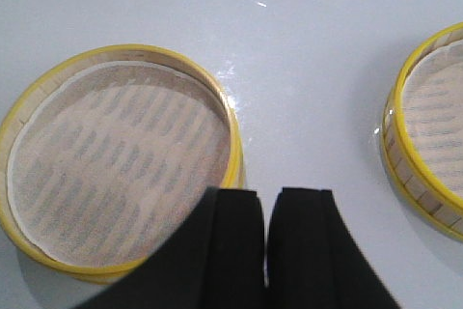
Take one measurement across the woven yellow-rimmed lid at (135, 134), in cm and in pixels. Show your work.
Actual span ≈ 21.7 cm
Edge pixels: (8, 233), (211, 76)
Span in pixels = √((211 − 8)² + (233 − 76)²) = 257 px
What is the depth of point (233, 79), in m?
0.527
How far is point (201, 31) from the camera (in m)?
0.555
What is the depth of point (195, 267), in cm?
8.0
